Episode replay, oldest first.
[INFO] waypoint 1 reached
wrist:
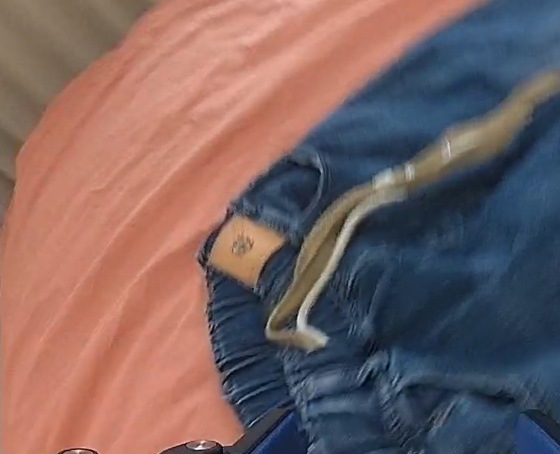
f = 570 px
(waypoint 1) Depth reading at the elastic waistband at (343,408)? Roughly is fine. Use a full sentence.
Relative to the camera, the elastic waistband at (343,408) sits at a depth of 0.28 m.
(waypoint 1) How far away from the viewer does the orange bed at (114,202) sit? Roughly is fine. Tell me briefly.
The depth of the orange bed at (114,202) is 0.70 m.
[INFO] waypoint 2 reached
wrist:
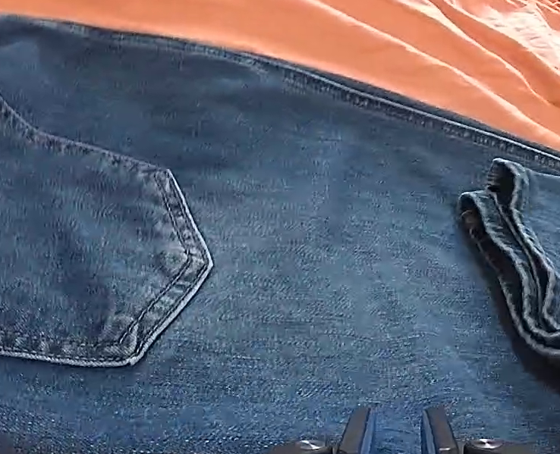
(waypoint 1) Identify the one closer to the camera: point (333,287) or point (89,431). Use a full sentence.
Looking at point (333,287) and point (89,431), what sits nearer the lens is point (333,287).
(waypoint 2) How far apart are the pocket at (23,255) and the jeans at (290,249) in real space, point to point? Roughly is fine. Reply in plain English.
Straight-line distance, the pocket at (23,255) to the jeans at (290,249): 0.11 m.
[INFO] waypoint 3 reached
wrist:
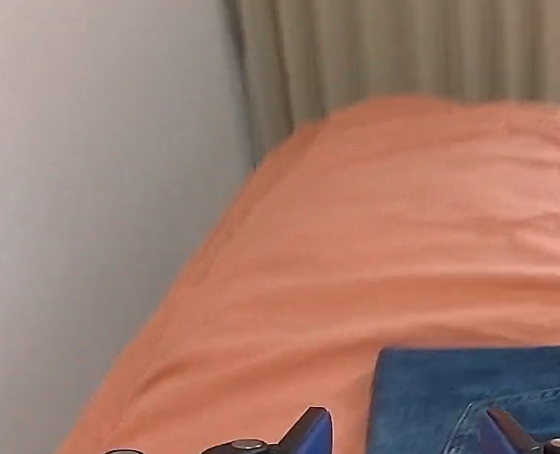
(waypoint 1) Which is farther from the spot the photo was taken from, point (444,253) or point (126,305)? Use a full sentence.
Seen from the camera, of point (444,253) and point (126,305) the further one is point (126,305).
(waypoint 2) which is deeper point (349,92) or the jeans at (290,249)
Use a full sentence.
Comparing point (349,92) with the jeans at (290,249), the object at greater depth is point (349,92).
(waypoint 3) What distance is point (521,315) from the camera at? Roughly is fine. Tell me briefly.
From the lens, point (521,315) is about 0.58 m away.
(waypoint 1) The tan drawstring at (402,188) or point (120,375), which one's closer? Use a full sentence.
Measured from the camera, the closer of point (120,375) and the tan drawstring at (402,188) is the tan drawstring at (402,188).
